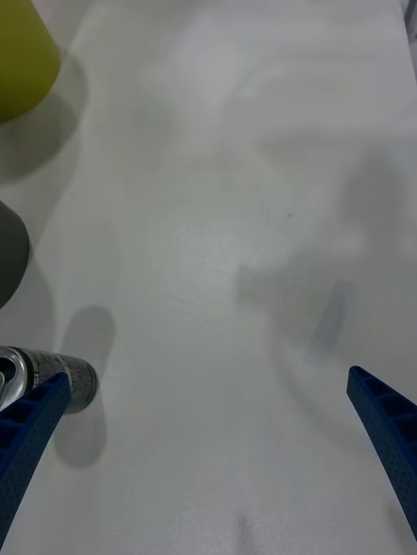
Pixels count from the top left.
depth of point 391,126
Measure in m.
0.372
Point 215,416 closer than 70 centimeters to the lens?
yes
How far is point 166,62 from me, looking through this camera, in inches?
17.9
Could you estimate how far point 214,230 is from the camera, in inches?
14.8
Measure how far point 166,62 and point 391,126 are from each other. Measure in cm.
27.6
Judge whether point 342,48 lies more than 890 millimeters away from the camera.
no
